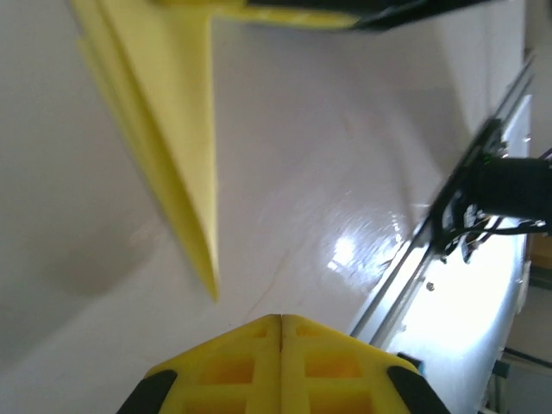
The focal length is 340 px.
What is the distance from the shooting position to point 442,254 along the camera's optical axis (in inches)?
13.06

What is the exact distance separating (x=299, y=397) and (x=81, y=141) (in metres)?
0.088

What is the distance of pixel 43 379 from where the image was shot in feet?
0.323

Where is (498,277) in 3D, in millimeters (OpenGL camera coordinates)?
(374, -120, -567)

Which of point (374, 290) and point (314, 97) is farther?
point (374, 290)

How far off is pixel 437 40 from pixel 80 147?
27.3 centimetres

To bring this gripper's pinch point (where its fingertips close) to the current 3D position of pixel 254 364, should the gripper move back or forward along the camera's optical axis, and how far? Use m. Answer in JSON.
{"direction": "back", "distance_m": 0.025}

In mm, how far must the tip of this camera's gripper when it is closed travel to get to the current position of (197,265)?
51

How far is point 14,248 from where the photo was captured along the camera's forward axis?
0.089 m

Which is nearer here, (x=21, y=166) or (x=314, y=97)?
(x=21, y=166)

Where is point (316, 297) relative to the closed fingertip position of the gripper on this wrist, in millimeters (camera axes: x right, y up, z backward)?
(21, -17, -99)

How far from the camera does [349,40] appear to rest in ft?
0.594

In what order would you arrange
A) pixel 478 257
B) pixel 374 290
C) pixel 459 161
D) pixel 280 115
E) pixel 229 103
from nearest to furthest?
pixel 229 103 → pixel 280 115 → pixel 374 290 → pixel 459 161 → pixel 478 257

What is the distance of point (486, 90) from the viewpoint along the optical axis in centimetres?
37.5

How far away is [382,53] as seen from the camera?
0.208 metres

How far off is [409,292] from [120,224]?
0.255 m

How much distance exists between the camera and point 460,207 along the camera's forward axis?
33.3 cm

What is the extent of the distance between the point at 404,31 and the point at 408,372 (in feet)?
0.743

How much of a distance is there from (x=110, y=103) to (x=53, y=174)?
26 mm

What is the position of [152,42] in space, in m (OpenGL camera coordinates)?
(-0.039, 0.052, -0.107)

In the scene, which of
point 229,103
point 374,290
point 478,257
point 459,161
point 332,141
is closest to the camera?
point 229,103

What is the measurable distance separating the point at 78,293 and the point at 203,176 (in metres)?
0.056

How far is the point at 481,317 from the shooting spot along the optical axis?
517 mm

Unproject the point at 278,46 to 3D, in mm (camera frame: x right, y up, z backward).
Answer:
(1, 69, -145)

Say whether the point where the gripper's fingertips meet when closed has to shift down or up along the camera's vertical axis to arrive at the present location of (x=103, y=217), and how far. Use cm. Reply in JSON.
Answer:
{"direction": "up", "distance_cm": 3.1}

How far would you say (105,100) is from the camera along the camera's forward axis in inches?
3.94

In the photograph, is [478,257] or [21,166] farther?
[478,257]
